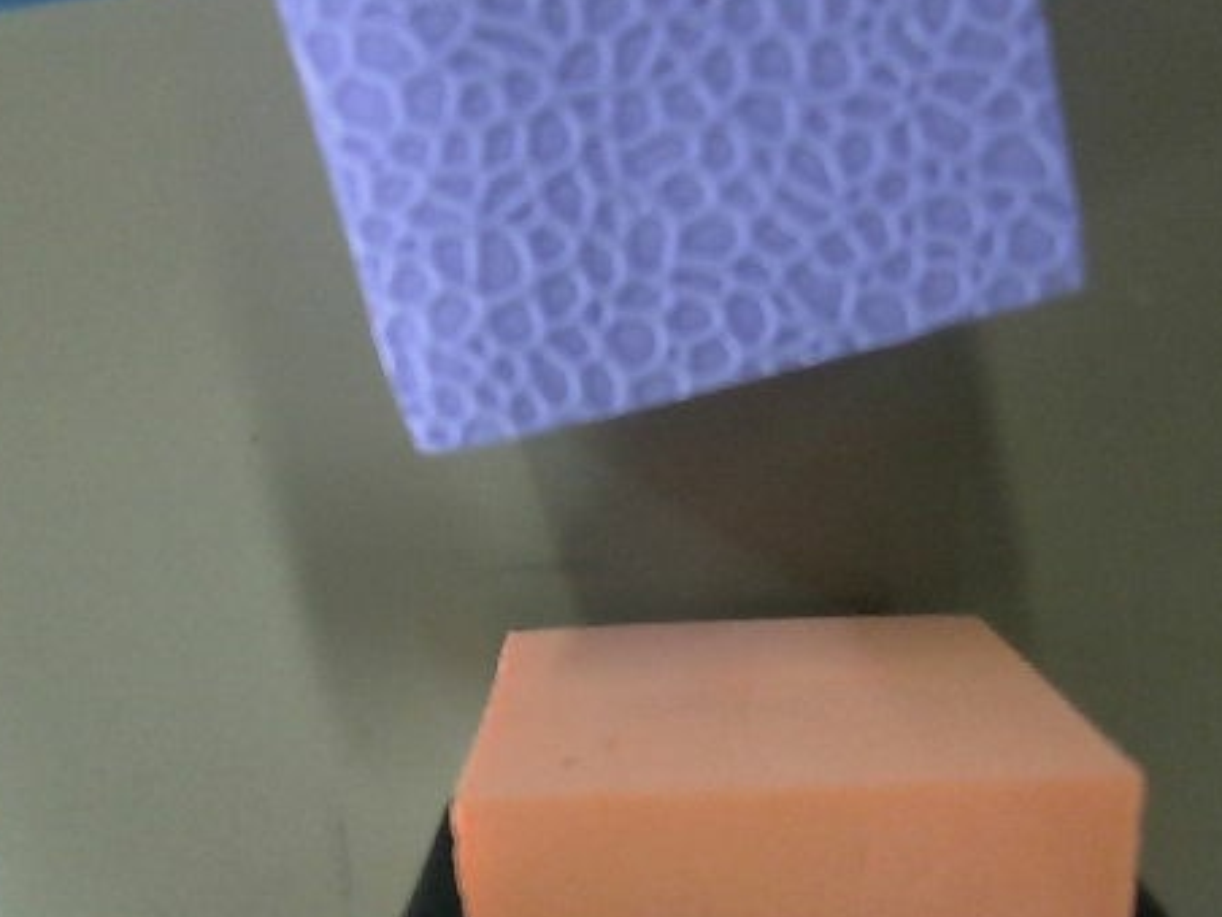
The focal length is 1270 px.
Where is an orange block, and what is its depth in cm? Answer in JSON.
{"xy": [798, 872], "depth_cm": 11.7}
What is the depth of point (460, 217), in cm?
10.3
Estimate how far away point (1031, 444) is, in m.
0.172
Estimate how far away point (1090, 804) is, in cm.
11.6
